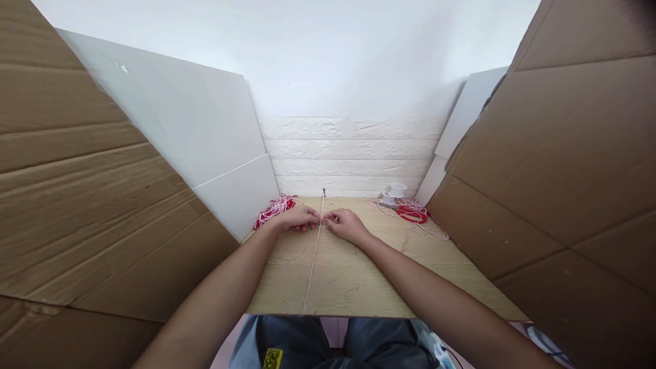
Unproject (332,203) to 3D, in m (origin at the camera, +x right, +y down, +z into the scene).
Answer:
(0.004, 0.087, 0.554)

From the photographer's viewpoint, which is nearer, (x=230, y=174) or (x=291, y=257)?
(x=291, y=257)

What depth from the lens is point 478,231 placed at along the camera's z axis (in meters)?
0.335

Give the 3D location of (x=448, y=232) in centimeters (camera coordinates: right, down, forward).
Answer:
(30.1, 16.3, 41.5)

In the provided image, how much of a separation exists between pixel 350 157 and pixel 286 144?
19.2 centimetres

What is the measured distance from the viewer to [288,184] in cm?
56.6

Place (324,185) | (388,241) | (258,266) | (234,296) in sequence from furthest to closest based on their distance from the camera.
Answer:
(324,185) → (388,241) → (258,266) → (234,296)

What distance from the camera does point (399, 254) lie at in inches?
12.44

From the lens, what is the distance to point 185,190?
24.5 cm

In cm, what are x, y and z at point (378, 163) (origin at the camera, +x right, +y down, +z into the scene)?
(14.3, -8.8, 49.7)

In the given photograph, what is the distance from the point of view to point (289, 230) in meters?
0.437

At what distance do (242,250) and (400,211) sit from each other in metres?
0.440

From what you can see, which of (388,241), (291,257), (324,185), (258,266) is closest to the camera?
(258,266)

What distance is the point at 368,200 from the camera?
22.52 inches

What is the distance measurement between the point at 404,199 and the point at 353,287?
15.10 inches

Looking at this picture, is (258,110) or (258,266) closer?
(258,266)

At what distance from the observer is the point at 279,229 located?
1.207 feet

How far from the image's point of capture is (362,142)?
451 millimetres

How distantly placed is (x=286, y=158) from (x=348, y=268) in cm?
41.1

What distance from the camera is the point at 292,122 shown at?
0.414 meters

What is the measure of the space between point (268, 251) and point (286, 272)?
0.065 metres

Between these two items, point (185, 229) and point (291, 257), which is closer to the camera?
point (185, 229)

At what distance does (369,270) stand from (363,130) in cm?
43.4
